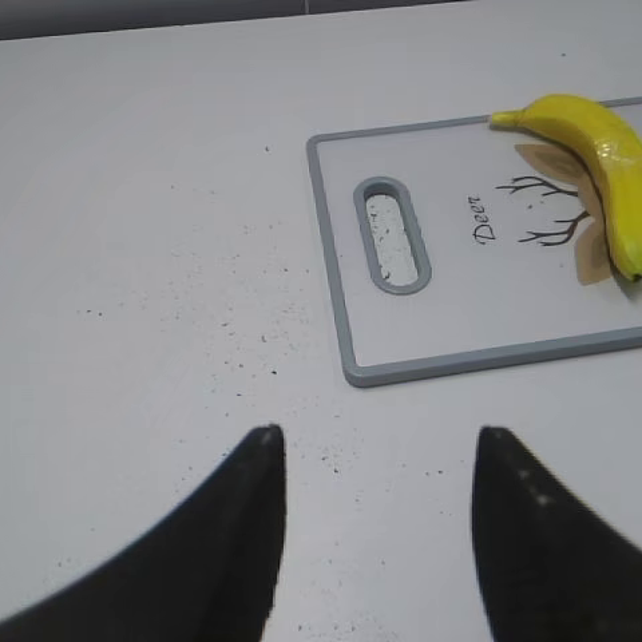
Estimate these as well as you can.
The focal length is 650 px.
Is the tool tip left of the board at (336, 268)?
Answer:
no
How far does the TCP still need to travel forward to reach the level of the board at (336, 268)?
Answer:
29.6 cm
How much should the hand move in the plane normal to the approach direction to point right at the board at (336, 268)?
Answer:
left by 2.4 cm / down by 5.4 cm
